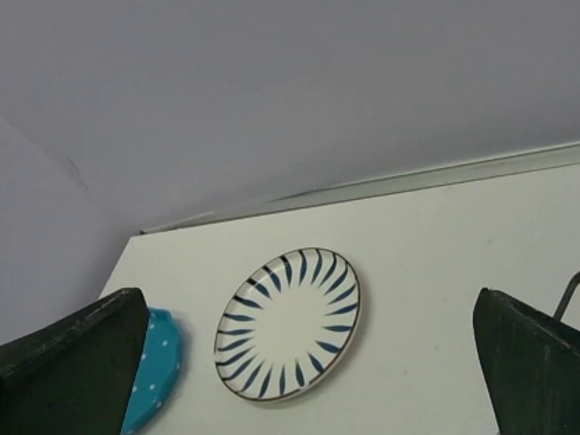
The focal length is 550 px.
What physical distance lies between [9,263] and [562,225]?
2.571 feet

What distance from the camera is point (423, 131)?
0.662m

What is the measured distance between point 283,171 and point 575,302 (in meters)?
0.438

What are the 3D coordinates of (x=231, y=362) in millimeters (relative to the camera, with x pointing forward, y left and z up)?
(661, 70, -174)

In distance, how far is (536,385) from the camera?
0.105 metres

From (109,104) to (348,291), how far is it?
43.6 cm

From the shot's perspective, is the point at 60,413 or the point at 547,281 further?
the point at 547,281

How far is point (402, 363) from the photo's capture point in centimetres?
54.1

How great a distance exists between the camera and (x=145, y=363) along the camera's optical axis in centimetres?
72.0

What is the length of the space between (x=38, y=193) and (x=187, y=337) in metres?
0.380

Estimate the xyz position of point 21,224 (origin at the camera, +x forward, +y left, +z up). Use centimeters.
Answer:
(88.6, 42.9, -1.1)

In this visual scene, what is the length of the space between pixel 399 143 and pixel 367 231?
0.387 ft

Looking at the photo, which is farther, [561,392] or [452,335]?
[452,335]

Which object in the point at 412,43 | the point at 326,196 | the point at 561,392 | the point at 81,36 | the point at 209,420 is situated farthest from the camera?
the point at 326,196

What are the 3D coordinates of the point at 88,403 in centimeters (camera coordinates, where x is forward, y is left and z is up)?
(11.4, 4.2, -3.9)

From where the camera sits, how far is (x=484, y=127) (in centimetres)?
63.0

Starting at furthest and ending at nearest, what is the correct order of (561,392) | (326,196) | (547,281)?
(326,196), (547,281), (561,392)

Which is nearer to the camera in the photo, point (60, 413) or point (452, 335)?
point (60, 413)

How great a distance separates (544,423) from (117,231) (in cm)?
99.7

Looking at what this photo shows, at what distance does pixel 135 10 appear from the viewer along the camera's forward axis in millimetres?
634

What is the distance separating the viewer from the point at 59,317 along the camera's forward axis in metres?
0.916

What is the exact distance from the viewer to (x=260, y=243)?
31.09 inches

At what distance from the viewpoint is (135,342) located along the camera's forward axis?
14.4 cm
